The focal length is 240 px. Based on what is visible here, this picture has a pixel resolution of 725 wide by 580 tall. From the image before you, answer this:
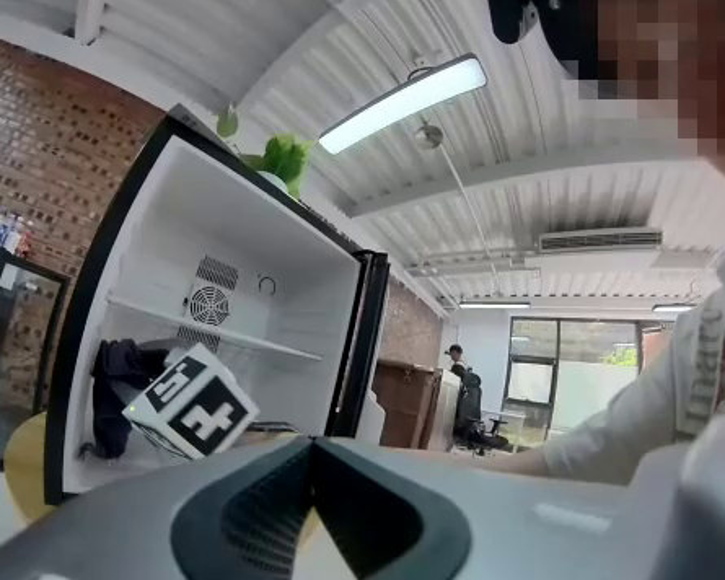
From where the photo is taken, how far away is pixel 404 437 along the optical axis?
4.136 feet

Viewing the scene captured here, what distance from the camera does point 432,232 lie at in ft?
10.768

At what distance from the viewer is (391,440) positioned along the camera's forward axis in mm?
1284

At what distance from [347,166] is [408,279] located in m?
2.057

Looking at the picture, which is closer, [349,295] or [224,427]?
[224,427]

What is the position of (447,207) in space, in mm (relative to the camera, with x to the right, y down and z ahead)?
(963, -923, 2784)

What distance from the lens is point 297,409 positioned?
1.396 ft

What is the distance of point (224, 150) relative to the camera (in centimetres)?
27.3

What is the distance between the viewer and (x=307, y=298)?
0.515 metres

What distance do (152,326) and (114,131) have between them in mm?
1939

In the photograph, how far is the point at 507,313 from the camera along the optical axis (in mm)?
4331

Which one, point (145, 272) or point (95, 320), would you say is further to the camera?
point (145, 272)

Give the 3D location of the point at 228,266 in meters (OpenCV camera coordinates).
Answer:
(-0.274, -0.055, 0.465)

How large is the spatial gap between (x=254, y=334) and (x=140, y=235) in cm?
30.7

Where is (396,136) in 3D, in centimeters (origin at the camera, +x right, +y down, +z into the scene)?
(34.0, -134.3, 206.1)

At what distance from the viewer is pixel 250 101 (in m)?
1.584

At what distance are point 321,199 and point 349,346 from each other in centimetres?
250.5

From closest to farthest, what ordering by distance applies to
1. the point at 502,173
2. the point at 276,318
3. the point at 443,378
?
the point at 276,318
the point at 443,378
the point at 502,173

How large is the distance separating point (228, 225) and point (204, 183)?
11.0 centimetres

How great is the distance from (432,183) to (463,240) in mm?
1103

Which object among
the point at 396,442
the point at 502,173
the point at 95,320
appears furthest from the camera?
the point at 502,173

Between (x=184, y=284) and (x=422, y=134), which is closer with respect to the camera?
(x=184, y=284)

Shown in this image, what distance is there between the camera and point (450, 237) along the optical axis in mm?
3297
